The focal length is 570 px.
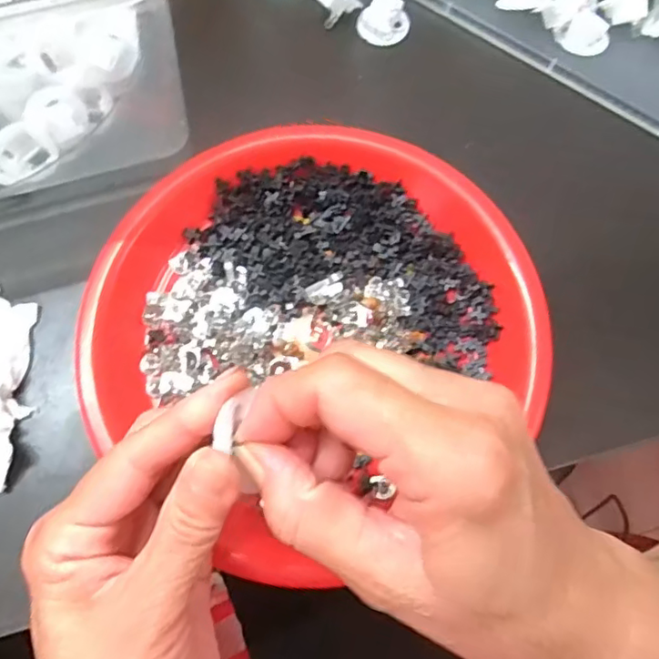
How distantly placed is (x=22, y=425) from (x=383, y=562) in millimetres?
221

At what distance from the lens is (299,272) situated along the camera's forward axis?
0.31 metres

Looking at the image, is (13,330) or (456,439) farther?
(13,330)

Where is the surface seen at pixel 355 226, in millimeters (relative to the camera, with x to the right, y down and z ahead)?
(15, -58, 320)

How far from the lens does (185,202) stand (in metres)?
0.32

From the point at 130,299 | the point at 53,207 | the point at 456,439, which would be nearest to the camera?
the point at 456,439

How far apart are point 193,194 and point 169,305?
64 millimetres

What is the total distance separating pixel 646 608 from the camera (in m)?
0.18

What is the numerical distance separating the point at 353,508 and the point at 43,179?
0.28 meters

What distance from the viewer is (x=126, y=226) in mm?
310

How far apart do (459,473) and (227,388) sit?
80 millimetres

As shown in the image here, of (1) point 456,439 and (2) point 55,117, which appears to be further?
(2) point 55,117

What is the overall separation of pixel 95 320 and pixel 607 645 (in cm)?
25.4

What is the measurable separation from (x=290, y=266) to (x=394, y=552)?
0.18 m

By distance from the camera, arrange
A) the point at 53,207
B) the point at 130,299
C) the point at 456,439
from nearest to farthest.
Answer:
the point at 456,439 → the point at 130,299 → the point at 53,207

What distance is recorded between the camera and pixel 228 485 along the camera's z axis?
0.583 feet

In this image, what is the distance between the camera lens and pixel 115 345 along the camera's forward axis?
0.973ft

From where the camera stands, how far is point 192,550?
179mm

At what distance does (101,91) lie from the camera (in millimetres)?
340

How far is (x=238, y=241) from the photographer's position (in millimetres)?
319

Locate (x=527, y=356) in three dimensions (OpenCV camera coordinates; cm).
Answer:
(9.9, 1.3, 29.1)

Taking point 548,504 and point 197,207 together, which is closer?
point 548,504

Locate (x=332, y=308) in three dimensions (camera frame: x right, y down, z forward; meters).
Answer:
(0.002, -0.012, 0.306)
